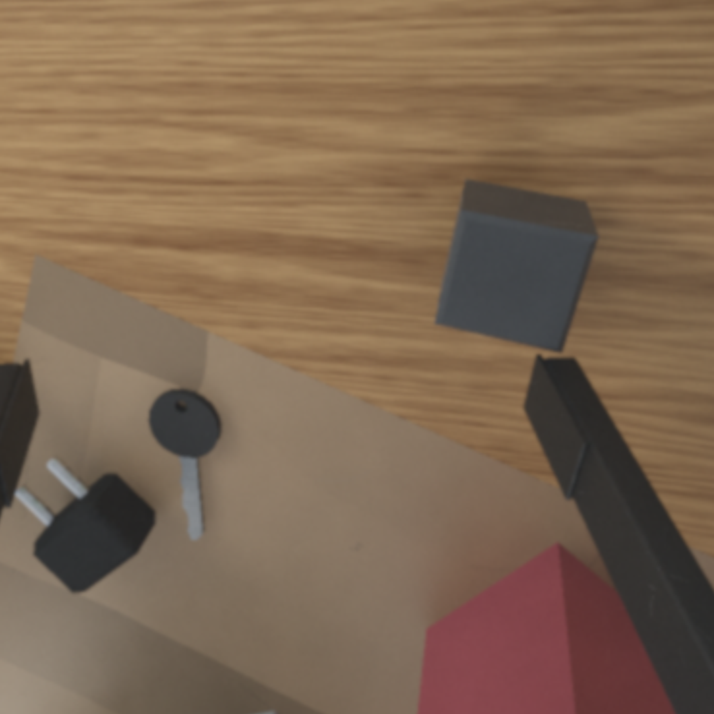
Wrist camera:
Query: My fingers vs the cube at (x=515, y=266): how far apart, left to right?
Result: About 47 millimetres right.
Query: Check whether the end effector's approach axis comes within 50 millimetres of the charger. (Y/N)
Result: N
Query: Compute the distance along the gripper's forward axis from the finger tips to pixel (x=142, y=78).
Result: Estimated 62 millimetres.
